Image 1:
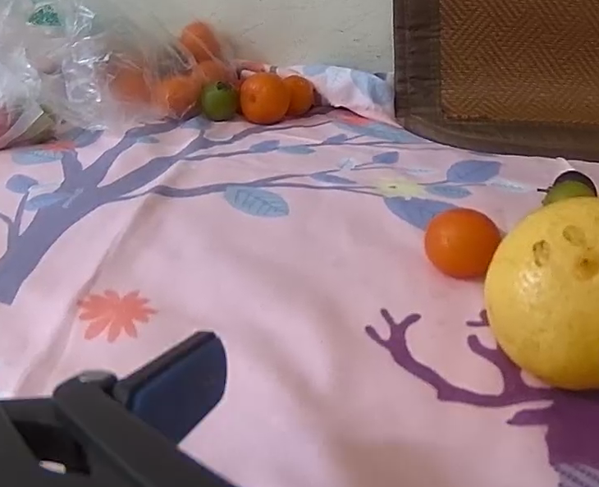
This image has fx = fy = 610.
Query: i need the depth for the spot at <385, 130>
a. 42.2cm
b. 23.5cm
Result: a.
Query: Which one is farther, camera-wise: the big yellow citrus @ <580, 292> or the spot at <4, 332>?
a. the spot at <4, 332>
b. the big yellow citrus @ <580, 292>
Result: a.
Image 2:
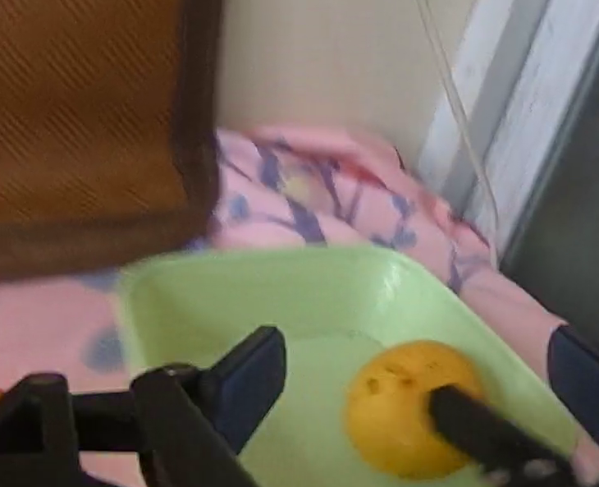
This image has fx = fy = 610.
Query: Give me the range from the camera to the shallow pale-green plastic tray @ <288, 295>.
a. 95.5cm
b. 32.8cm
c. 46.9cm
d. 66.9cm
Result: b.
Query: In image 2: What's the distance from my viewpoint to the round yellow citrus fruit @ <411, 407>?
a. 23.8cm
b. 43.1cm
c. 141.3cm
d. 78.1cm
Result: a.
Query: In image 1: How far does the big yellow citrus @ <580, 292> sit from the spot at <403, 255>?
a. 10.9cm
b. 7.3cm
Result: a.
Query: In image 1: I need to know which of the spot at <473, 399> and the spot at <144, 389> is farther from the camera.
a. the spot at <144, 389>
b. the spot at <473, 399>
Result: b.
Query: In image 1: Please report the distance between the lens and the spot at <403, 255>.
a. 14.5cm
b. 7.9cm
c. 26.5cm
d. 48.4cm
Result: c.
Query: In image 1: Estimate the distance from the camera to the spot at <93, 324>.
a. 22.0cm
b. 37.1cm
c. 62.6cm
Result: a.
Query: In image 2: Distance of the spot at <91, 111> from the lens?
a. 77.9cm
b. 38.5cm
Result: b.
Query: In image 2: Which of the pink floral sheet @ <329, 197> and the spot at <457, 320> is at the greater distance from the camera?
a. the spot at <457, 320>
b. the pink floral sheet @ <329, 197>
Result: b.
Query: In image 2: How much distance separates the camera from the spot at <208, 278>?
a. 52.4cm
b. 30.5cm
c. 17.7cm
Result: b.
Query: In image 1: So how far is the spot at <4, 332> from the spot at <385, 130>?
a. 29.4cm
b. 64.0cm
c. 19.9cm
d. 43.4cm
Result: a.
